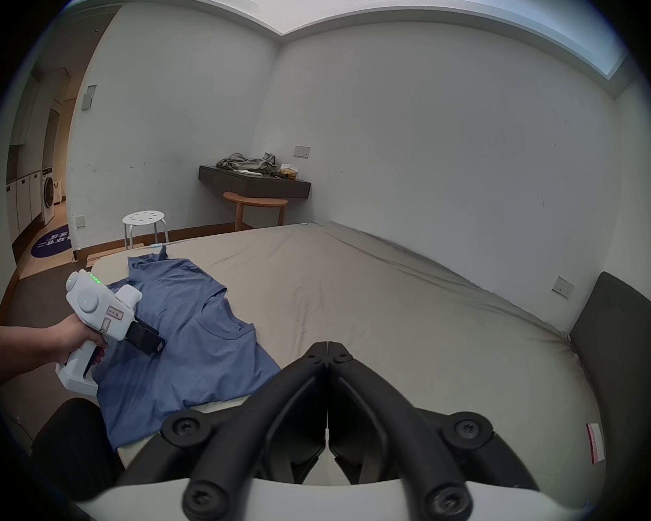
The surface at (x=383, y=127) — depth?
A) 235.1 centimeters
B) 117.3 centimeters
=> B
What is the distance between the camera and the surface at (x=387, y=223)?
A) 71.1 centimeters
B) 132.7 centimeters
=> B
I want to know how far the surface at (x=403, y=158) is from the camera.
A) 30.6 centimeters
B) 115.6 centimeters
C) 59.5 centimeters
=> B
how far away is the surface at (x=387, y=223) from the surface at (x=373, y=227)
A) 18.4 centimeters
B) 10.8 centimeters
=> B
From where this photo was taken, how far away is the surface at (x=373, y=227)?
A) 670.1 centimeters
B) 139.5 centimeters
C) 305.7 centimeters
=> B
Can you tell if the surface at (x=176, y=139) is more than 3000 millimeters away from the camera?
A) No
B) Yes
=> A
